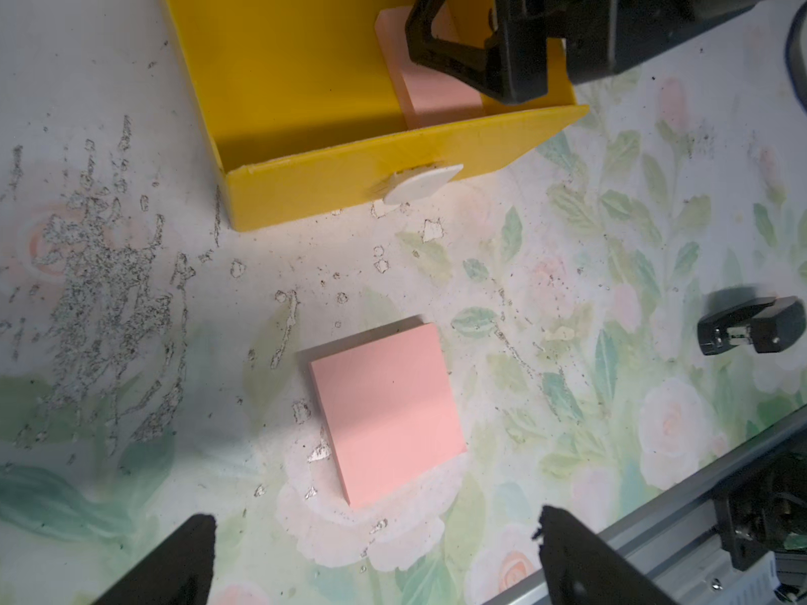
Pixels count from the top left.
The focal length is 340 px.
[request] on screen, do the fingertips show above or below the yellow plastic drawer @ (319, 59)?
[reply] below
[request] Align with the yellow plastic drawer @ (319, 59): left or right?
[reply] left
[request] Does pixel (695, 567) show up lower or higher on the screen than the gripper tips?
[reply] lower
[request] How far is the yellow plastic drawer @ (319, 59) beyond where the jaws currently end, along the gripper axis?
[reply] about 173 millimeters
